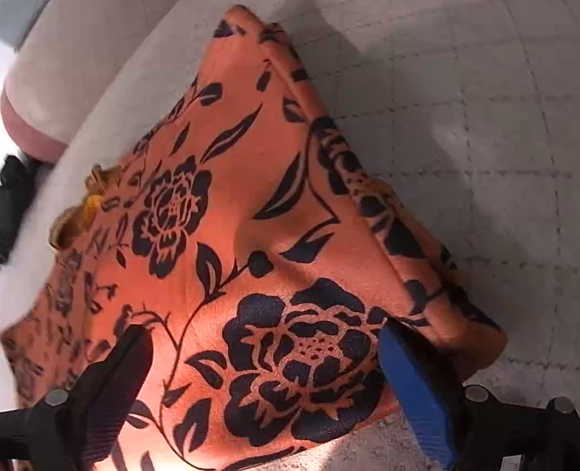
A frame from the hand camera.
sensor-to-point <486, 94> distance: 10.8 cm
camera-to-point <173, 340> distance: 13.9 cm
point-to-point distance point <250, 269>–point <492, 104>: 11.3 cm
point <464, 217> distance to camera: 10.8 cm
point <173, 340>–point <464, 217> distance: 12.9 cm
point-to-point distance point <501, 112>–point <271, 53>: 10.8 cm
point <492, 104> compared to point <271, 53>, nearer: point <492, 104>
range to point <250, 269>: 12.2 cm
